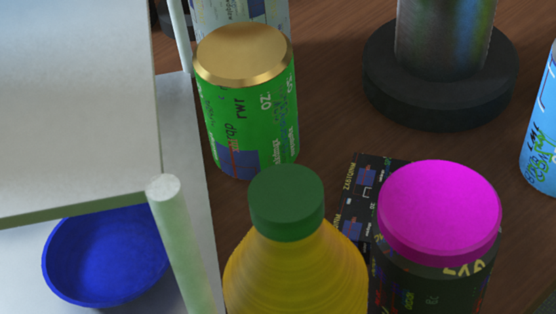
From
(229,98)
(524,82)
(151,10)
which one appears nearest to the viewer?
(229,98)

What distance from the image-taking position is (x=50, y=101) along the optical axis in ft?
0.84

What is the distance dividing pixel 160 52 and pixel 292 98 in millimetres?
216

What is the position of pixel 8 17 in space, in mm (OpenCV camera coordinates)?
(-119, -62, 294)

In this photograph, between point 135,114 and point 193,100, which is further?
point 193,100

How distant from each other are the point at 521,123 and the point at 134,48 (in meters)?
0.39

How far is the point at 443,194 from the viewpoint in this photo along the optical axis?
0.35 metres

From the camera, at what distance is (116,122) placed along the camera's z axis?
0.24 m

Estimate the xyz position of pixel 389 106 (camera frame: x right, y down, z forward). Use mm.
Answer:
(94, -43, 562)

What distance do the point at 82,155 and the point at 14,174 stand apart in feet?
0.08

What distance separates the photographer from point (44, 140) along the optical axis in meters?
0.24

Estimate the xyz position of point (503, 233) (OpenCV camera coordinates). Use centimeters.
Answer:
(16.6, 5.6, 49.0)

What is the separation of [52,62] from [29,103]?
0.02 metres

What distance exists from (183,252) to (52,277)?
0.26 meters

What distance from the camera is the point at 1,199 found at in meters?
0.22

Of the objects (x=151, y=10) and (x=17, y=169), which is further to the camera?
(x=151, y=10)

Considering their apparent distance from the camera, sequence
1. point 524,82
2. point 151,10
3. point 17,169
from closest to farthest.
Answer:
1. point 17,169
2. point 524,82
3. point 151,10

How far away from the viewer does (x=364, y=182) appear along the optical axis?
0.50 meters

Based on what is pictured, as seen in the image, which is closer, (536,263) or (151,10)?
(536,263)

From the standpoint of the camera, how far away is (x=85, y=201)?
22.0cm

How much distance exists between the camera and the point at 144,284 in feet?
1.54

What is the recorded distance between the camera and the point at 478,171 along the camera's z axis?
0.53 meters

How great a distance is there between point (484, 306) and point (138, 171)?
309 millimetres
